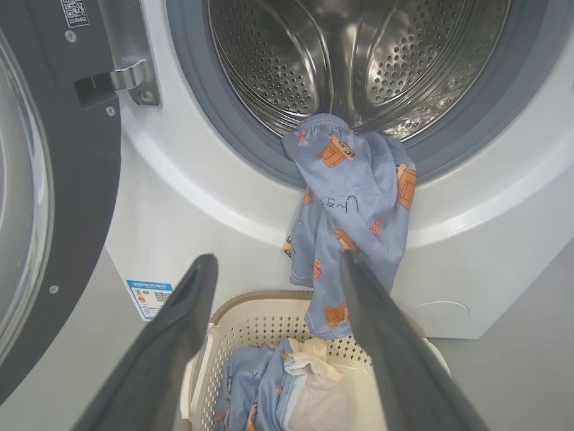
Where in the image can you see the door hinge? (126, 80)
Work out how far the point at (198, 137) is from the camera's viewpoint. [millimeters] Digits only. 299
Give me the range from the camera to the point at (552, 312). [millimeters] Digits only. 582
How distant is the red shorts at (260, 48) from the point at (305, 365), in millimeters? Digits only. not visible
